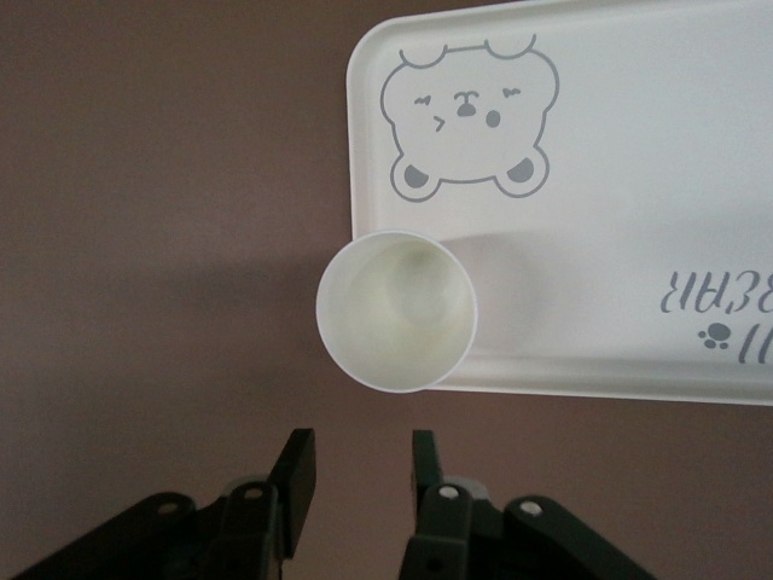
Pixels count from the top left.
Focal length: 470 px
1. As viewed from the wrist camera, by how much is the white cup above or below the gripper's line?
The white cup is 0.050 metres up.
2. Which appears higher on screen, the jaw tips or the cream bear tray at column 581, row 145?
The cream bear tray at column 581, row 145 is higher in the photo.
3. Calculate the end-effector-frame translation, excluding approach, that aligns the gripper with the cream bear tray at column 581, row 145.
Shift it 0.119 metres right and 0.138 metres up.
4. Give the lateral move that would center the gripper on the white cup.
0.013 metres right, roughly.
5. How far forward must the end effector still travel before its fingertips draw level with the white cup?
I'd say 0.141 metres.
